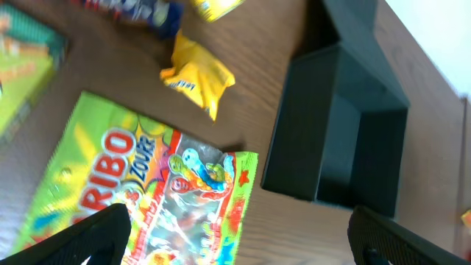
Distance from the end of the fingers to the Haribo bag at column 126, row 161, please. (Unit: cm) ~14.0 centimeters.
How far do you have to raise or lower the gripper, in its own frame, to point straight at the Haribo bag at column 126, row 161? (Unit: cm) 3.8 centimeters down.
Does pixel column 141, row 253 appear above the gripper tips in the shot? No.
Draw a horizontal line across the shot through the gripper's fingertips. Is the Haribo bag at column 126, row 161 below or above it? Above.
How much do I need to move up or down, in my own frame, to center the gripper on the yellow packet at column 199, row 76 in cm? 2.1 centimeters up.
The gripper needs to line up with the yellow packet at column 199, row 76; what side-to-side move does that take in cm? 3.5 centimeters left.
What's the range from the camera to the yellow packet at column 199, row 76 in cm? ~22.3 centimeters.
